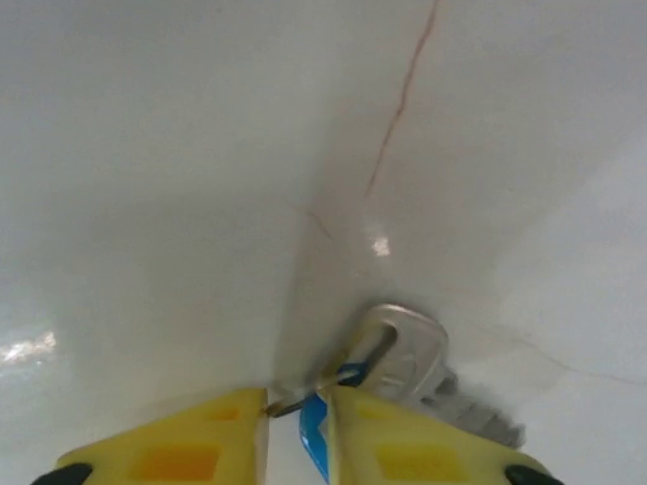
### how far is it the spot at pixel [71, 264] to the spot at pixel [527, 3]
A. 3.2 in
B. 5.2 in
A. 3.2 in

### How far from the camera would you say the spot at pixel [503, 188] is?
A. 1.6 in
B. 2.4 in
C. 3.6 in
C. 3.6 in

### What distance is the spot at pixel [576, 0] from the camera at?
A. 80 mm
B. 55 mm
A. 80 mm

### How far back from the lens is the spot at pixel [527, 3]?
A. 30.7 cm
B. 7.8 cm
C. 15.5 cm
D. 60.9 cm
B. 7.8 cm

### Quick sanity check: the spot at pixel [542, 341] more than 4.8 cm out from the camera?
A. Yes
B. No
A. Yes

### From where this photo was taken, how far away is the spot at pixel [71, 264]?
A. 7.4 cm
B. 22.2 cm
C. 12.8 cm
A. 7.4 cm

